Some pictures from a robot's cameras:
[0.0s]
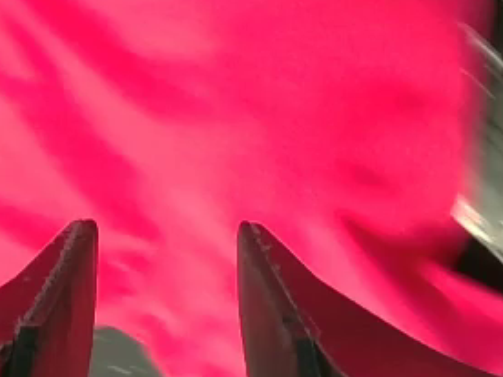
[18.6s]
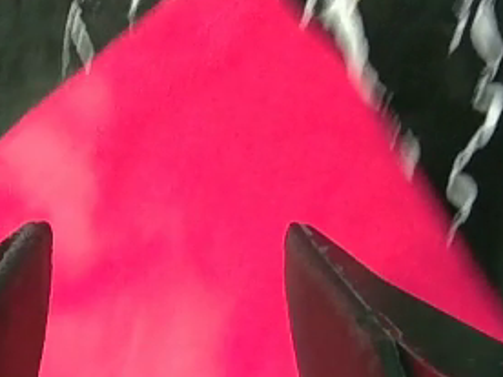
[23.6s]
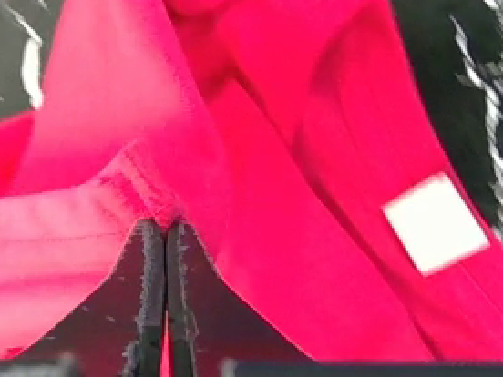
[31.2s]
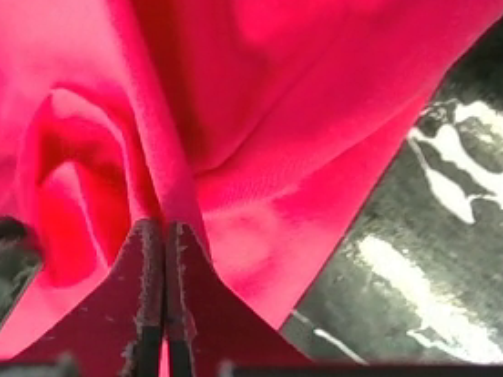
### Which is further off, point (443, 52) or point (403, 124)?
point (403, 124)

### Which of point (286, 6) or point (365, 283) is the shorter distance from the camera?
point (286, 6)

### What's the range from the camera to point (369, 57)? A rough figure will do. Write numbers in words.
sixteen centimetres

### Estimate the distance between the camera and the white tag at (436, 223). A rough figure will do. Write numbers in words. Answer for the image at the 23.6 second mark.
twenty-five centimetres

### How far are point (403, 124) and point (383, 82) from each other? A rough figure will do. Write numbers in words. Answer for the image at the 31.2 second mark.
two centimetres

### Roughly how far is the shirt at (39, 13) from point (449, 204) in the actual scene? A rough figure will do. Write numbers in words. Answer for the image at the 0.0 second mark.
fifteen centimetres

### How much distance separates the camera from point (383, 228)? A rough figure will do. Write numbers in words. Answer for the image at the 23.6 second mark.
twenty-seven centimetres

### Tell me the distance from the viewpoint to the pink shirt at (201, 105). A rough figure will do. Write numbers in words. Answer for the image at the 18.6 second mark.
nineteen centimetres

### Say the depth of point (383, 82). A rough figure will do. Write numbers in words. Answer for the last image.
sixteen centimetres

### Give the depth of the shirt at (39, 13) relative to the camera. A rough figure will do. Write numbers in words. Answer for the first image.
twenty-five centimetres

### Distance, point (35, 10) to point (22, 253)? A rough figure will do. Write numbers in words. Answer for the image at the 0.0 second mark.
eleven centimetres

